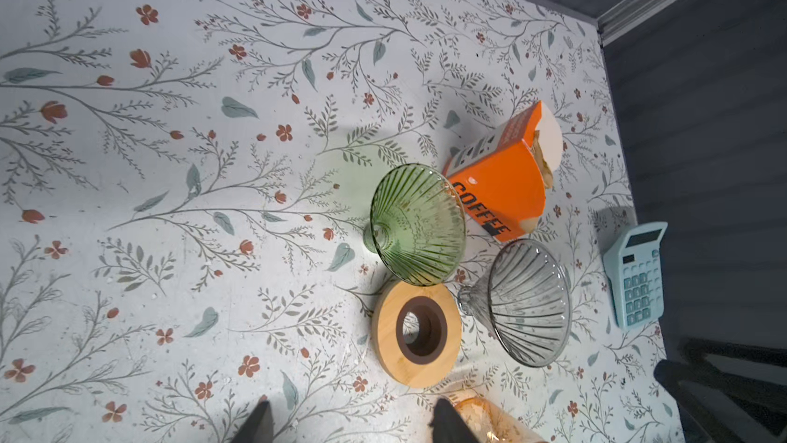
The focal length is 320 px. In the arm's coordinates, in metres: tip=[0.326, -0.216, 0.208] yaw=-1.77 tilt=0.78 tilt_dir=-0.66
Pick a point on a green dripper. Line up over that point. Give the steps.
Green dripper: pixel (417, 222)
Spot straight below the gripper: (256, 351)
Error right in the picture ≈ 0.139 m
Error up in the picture ≈ 0.108 m
Picture right, in the arm's axes = (cos(yaw), sin(yaw)) = (cos(-1.77), sin(-1.77)) = (-0.198, -0.980)
Picture up, in the arm's axes = (-sin(yaw), cos(yaw)) = (0.980, -0.198)
Move = error right · picture right + error up · picture up = 0.139 · (-0.198, -0.980) + 0.108 · (0.980, -0.198) = (0.078, -0.158) m
Goal = tip + move = (0.326, -0.216) + (0.078, -0.158) = (0.404, -0.374) m
Length of the move = √(0.078² + (-0.158)²) = 0.176 m
Lined up before moving (within 0.02 m)? 0.176 ≥ 0.02, so no
